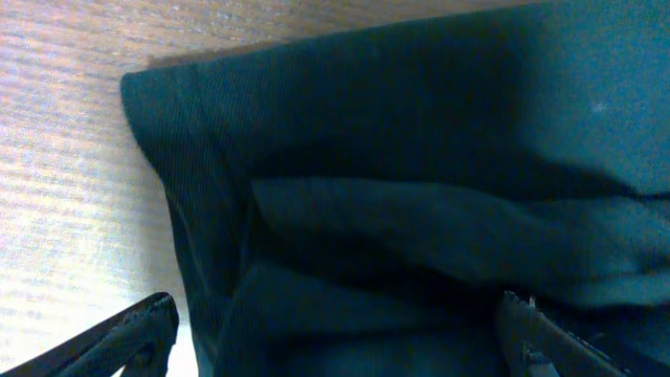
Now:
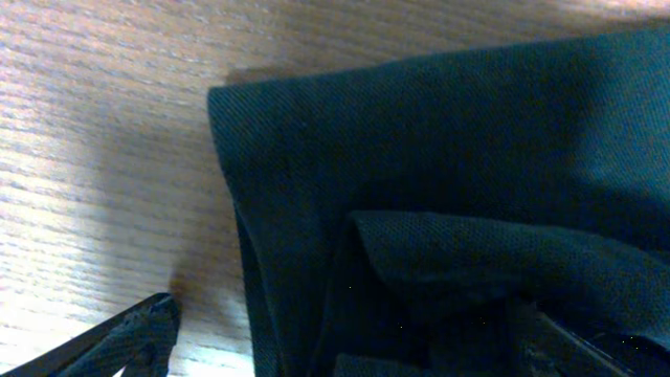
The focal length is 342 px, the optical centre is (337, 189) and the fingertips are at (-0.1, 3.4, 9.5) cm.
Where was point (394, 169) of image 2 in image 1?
[285, 139]
